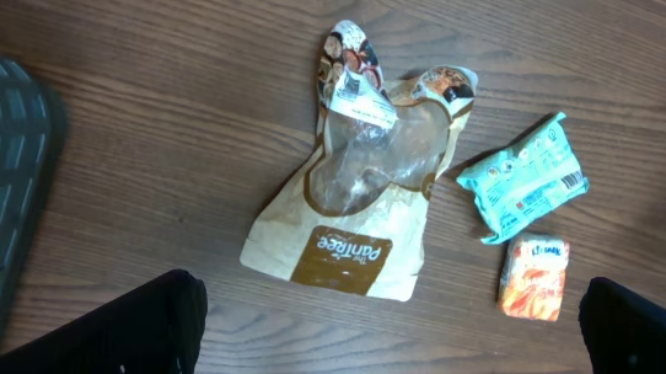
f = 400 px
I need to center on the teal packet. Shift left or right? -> right
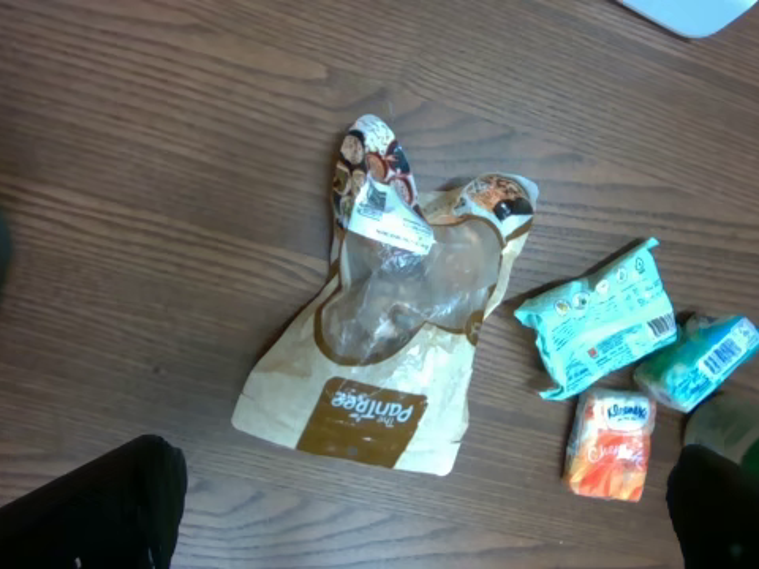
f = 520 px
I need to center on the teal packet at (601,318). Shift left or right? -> right
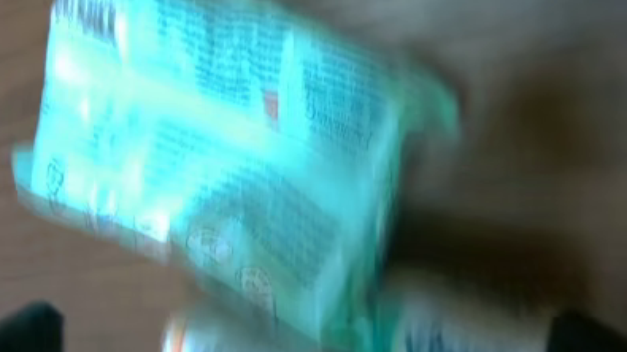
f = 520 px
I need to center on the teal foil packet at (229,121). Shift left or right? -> left
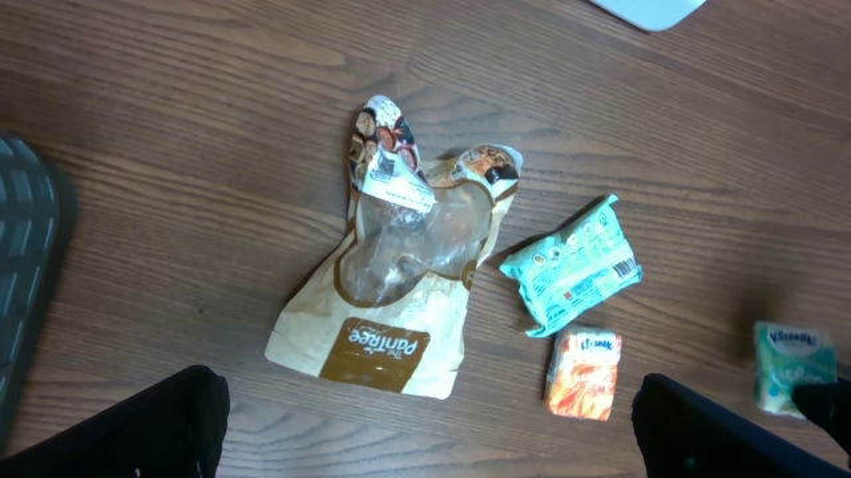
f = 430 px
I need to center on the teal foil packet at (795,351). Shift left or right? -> right
